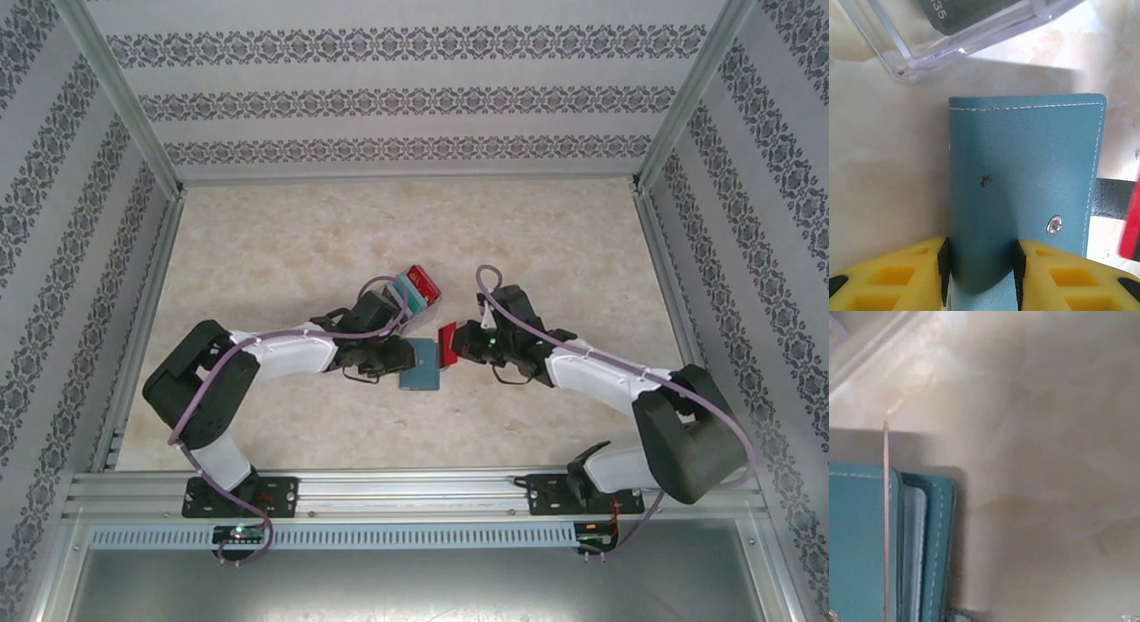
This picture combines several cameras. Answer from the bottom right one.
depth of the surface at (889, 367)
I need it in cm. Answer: 16.7 centimeters.
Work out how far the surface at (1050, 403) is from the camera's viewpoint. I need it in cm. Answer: 14.2 centimeters.
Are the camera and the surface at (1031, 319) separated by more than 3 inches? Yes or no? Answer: Yes.
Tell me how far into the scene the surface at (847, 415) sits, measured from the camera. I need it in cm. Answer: 17.6 centimeters.
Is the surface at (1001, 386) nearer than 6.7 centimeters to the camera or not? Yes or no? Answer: No.
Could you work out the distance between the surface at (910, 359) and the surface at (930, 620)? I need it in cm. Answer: 8.1 centimeters.
